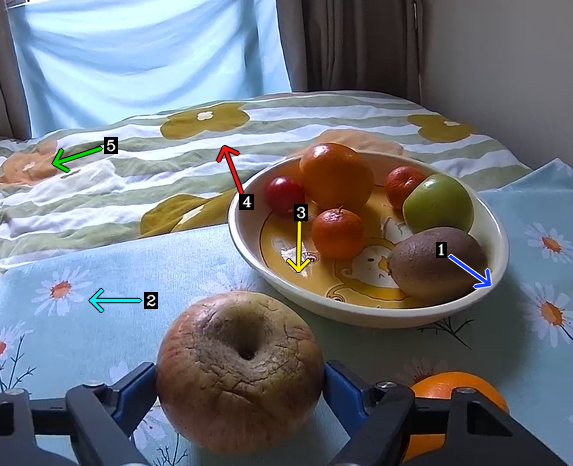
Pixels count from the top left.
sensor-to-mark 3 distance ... 9.5 in
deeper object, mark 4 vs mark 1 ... mark 4
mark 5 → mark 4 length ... 20.9 in
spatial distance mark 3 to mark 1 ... 4.9 in
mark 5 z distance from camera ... 35.9 in
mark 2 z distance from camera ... 9.1 in
